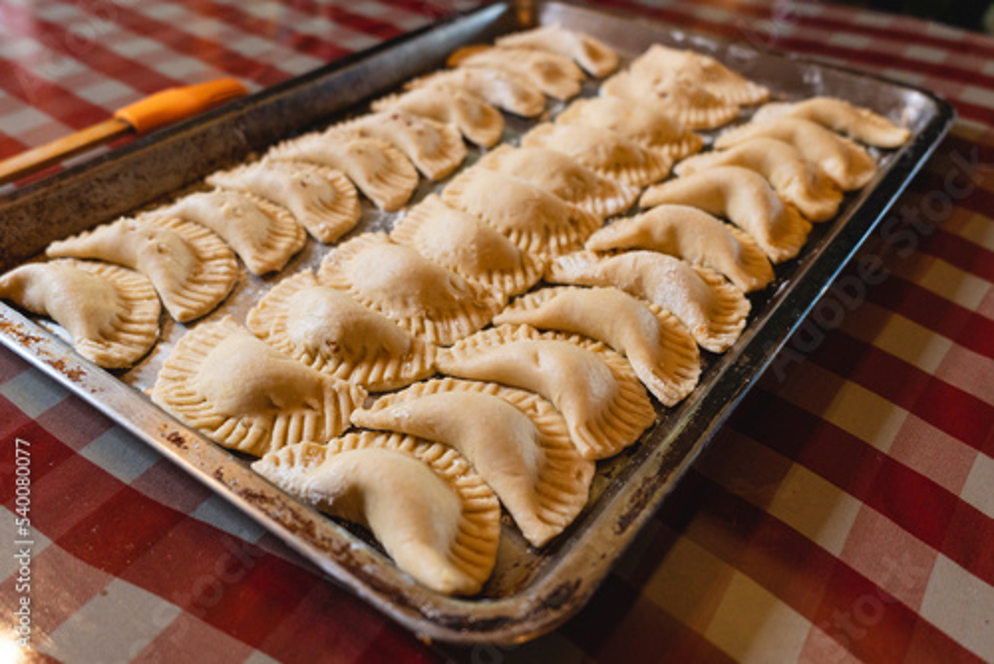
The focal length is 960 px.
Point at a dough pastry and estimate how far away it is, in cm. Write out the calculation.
Location: (400, 501)
Edge pixels: (285, 448), (496, 549)
Size in pixels = √((496 - 285)² + (549 - 448)²) = 234 px
Real size ≈ 8.5 cm
Depth = focal length × real size / size in pixels = 960 × 8.5 / 234 = 34.9 cm
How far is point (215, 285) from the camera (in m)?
0.466
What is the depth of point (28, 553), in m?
0.346
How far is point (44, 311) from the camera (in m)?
0.431
